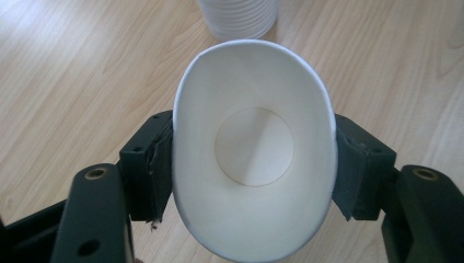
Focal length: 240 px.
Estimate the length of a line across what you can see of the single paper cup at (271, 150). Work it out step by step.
Physical size ≈ 6.2 cm
Edge pixels: (173, 150), (336, 150)
Size in the image = 336 − 173 = 163 px
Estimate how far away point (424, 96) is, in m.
0.189
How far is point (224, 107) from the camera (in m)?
0.123
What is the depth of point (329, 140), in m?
0.092
